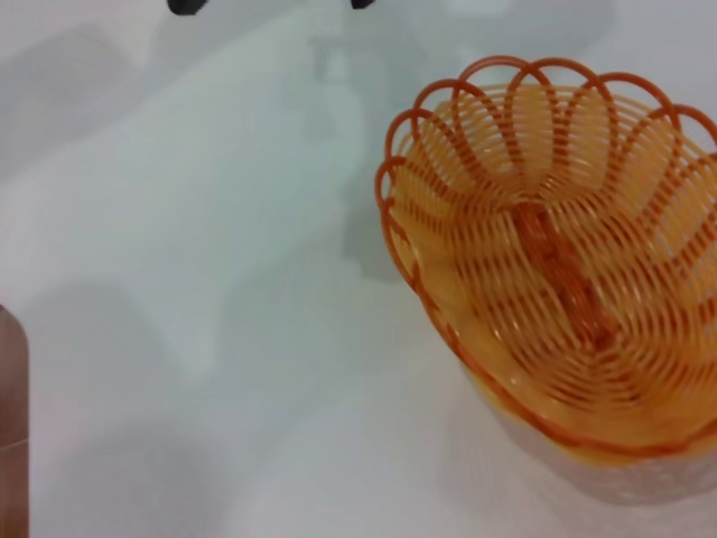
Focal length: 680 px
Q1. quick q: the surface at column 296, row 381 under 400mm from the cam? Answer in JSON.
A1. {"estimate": true}

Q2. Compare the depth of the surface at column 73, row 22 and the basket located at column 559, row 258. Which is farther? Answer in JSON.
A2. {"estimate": "surface at column 73, row 22"}

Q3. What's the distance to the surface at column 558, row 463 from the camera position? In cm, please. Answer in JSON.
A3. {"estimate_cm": 25}

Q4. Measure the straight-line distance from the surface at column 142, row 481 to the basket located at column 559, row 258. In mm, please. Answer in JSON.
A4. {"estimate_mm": 187}

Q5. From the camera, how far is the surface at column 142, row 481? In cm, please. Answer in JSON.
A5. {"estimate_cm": 26}

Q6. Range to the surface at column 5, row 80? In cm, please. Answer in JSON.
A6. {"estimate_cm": 44}

